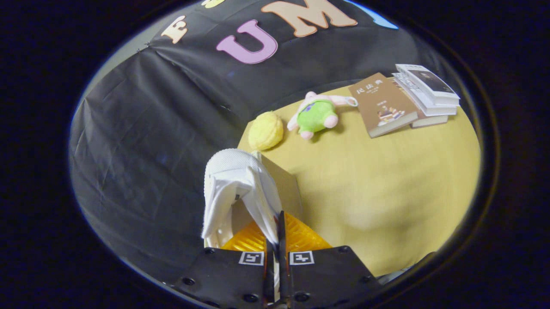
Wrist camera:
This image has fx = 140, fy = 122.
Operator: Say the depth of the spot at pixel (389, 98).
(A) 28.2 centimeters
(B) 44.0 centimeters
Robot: (A)
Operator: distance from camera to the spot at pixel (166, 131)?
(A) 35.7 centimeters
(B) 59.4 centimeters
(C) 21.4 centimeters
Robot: (B)
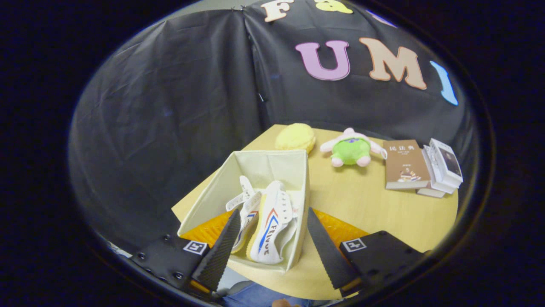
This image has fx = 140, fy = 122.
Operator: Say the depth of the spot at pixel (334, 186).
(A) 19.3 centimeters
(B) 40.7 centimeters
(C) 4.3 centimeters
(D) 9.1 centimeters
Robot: (B)
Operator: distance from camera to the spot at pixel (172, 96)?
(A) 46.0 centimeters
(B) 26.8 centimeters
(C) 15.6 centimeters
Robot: (A)
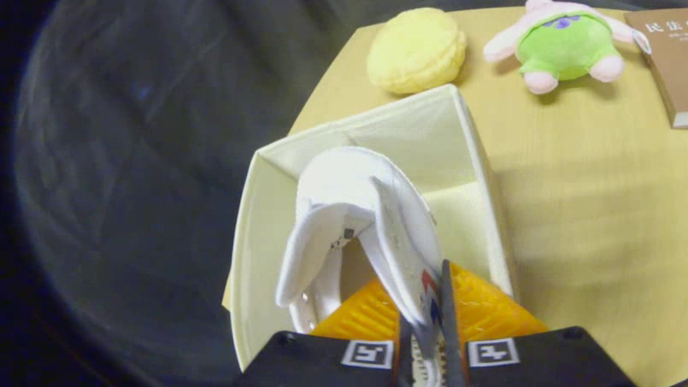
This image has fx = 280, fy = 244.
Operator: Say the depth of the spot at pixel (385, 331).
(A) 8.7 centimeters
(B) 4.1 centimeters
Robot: (A)
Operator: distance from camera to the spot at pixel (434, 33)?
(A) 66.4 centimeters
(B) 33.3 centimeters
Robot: (B)
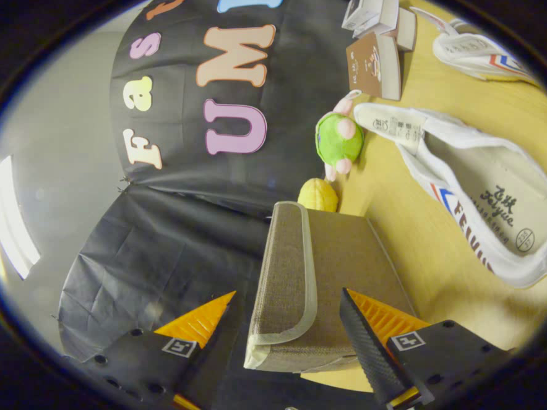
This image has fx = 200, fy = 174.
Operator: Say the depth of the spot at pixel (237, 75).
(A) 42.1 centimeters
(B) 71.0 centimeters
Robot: (B)
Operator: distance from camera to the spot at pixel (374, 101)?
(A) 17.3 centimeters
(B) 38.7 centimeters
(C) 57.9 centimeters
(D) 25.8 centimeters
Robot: (B)
